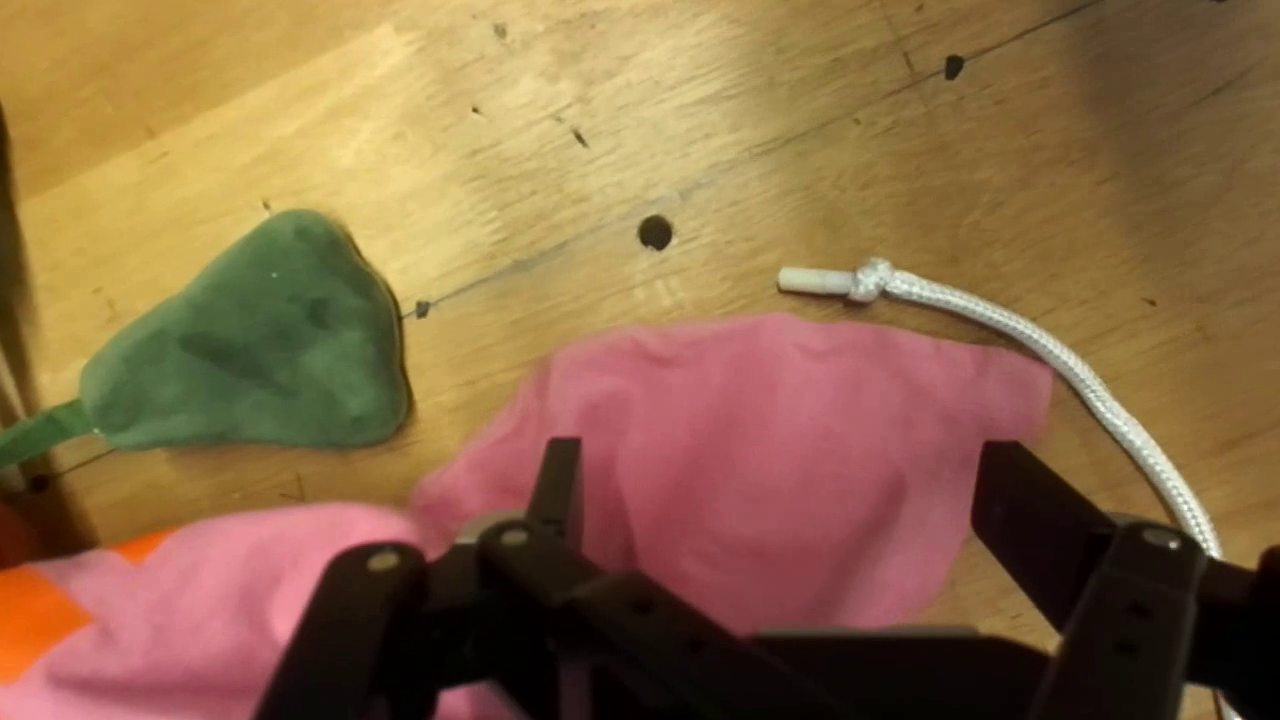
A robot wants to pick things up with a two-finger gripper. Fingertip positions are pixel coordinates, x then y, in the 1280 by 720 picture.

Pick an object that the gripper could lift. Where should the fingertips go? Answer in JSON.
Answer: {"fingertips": [[242, 208], [299, 474]]}

